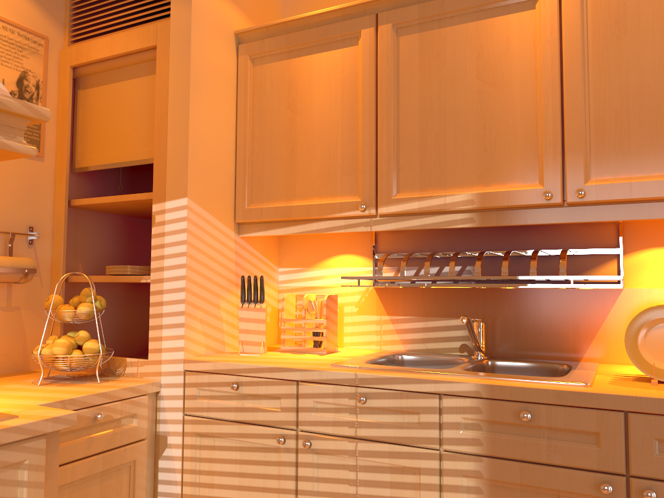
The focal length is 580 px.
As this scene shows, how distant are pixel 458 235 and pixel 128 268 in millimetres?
1268

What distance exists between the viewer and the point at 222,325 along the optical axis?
2163 millimetres

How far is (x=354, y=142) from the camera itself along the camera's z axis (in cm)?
203

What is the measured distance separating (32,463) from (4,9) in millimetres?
1687

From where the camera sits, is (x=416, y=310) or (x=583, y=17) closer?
(x=583, y=17)

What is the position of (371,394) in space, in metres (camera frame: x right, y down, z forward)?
(0.11, 0.42, 1.65)

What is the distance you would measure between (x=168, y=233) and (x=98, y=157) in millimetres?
555

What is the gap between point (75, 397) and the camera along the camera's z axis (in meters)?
1.70

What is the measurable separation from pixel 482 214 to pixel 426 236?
16.3 inches

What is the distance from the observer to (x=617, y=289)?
6.27 ft

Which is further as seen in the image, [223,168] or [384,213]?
[223,168]

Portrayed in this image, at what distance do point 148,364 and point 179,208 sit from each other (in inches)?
22.3

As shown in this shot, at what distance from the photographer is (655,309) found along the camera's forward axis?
1.57m

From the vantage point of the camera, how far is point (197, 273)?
2.05m

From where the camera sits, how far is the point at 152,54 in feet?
7.18

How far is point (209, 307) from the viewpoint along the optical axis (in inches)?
82.6

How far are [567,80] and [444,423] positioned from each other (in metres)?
1.06

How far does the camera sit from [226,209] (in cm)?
220

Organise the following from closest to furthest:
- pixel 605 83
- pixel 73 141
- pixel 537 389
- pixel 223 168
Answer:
pixel 537 389 → pixel 605 83 → pixel 223 168 → pixel 73 141

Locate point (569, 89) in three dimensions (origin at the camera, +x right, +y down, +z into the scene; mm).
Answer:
(706, -475, 1708)

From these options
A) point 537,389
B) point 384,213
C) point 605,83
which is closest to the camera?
point 537,389

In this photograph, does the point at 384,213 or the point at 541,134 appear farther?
the point at 384,213

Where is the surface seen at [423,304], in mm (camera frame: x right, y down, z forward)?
(351, 213, 2214)
